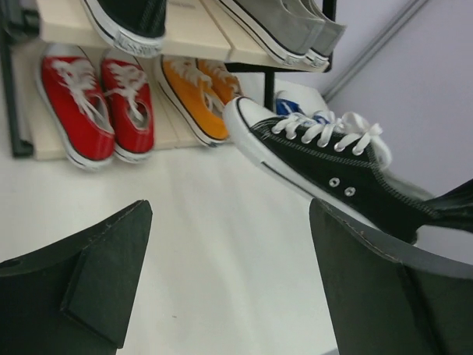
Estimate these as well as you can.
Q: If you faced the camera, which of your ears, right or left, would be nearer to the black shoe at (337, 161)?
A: Left.
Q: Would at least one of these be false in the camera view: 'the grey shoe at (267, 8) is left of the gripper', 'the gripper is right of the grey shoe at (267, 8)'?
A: Yes.
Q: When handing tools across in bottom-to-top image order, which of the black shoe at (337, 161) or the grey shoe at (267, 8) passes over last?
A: The grey shoe.
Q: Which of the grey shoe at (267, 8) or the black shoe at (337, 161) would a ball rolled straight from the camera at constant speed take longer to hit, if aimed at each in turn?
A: The grey shoe.
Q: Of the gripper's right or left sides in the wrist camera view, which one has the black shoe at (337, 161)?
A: Right.
